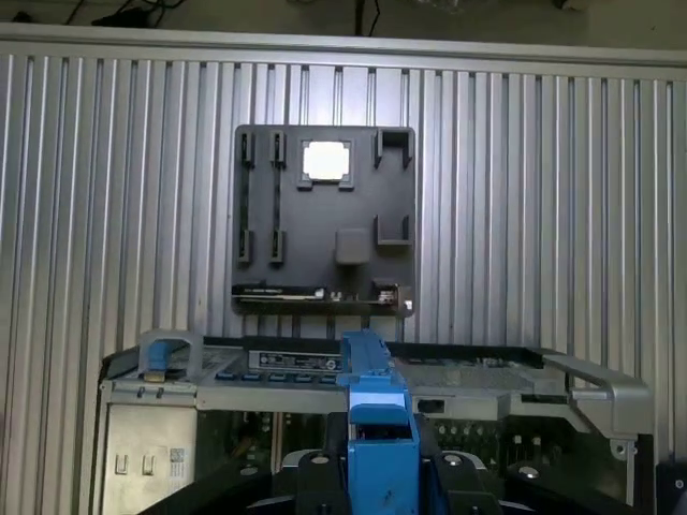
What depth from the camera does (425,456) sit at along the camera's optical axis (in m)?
0.107

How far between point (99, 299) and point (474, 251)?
0.432 metres

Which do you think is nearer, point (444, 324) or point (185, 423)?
point (185, 423)

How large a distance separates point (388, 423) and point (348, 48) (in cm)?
48.3

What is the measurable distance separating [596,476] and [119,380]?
0.404 meters

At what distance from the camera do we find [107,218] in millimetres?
482

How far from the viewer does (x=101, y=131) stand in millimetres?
484

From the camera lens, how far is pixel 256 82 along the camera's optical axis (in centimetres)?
49.1

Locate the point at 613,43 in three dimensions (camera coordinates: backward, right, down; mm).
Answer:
(-1385, 898, -727)

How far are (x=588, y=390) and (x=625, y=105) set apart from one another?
36.8 centimetres

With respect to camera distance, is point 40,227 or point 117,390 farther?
point 40,227

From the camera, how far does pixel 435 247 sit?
48.8 cm

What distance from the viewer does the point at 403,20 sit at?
1358mm

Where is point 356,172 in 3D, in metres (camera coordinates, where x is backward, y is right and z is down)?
(-0.479, 0.016, -0.102)

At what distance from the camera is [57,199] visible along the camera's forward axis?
1.587ft

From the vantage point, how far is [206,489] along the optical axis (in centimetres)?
8.6

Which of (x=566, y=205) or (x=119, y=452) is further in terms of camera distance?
(x=566, y=205)

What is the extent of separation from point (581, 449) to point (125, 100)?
60.7 cm

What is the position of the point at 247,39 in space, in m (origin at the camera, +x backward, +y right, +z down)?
(-0.489, -0.111, -0.261)

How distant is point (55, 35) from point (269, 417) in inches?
19.79

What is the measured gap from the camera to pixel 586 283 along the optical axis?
1.598ft
